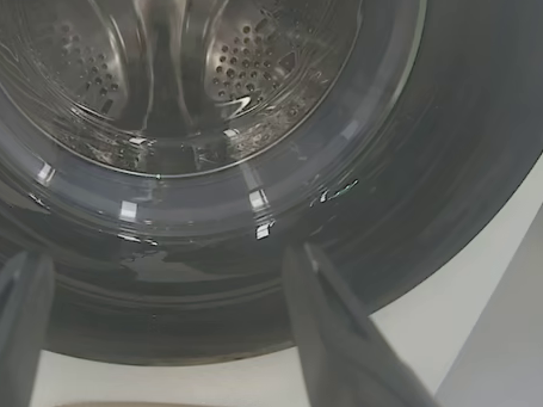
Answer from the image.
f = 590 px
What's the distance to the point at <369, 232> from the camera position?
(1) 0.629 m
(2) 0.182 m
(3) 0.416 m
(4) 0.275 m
(3)
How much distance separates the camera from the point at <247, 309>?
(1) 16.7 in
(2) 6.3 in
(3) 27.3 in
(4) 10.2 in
(1)
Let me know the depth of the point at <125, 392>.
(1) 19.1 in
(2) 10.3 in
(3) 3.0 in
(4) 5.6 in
(1)
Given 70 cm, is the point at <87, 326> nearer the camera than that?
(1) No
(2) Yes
(2)
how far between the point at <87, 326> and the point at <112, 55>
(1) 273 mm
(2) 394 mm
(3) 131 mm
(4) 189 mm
(4)
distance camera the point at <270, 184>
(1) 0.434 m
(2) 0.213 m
(1)
